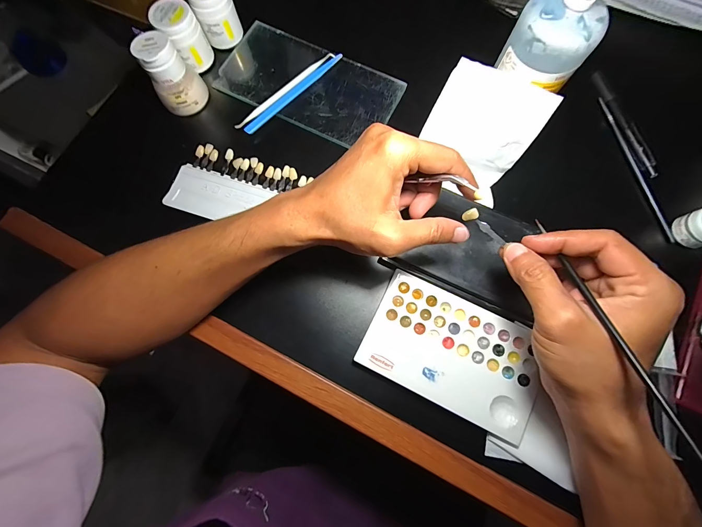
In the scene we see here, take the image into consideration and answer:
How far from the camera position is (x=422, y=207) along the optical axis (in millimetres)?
240

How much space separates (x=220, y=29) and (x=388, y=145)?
278mm

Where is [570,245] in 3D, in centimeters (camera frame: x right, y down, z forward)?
(14.8, -1.2, 20.1)

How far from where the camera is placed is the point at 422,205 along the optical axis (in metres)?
0.24

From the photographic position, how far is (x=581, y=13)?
206 millimetres

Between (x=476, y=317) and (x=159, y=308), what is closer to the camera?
(x=159, y=308)

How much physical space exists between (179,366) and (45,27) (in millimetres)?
901

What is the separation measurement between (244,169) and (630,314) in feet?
1.10

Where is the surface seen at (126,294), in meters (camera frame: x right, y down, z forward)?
(-0.163, 0.022, 0.218)

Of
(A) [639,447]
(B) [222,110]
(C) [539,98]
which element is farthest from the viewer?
(B) [222,110]

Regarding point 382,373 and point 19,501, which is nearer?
point 19,501

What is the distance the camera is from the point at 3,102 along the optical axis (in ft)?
1.97

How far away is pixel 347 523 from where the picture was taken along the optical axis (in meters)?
0.32

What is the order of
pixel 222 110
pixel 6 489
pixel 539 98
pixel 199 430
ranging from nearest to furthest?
pixel 6 489 → pixel 539 98 → pixel 222 110 → pixel 199 430

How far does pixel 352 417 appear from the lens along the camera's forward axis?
0.26 meters

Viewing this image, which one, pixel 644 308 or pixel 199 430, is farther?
pixel 199 430

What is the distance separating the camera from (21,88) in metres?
0.60

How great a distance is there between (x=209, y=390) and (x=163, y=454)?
217 mm

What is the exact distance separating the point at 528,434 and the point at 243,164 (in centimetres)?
36.6

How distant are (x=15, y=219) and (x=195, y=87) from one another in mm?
233

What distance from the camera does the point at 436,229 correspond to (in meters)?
0.22

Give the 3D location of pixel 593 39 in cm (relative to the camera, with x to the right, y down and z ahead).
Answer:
(16.9, -15.6, 20.9)

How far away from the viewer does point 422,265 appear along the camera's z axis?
0.936ft
